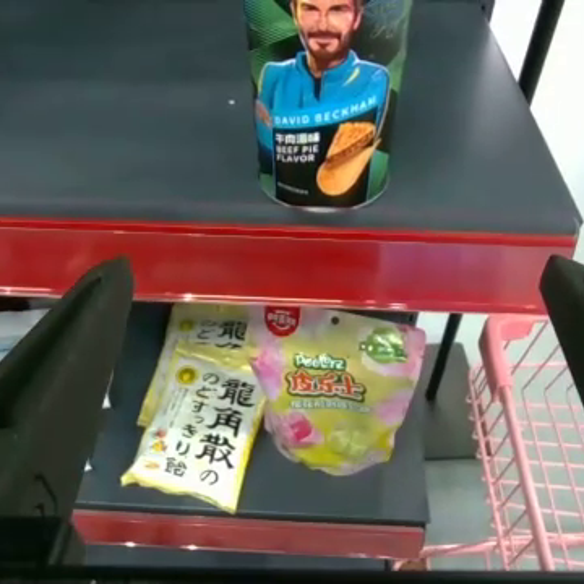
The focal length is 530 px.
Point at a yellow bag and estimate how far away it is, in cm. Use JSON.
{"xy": [336, 362], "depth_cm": 50.6}
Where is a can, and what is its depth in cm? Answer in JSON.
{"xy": [325, 42], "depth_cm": 18.6}
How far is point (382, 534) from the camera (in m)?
0.565
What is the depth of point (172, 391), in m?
0.637
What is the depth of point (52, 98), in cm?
33.4
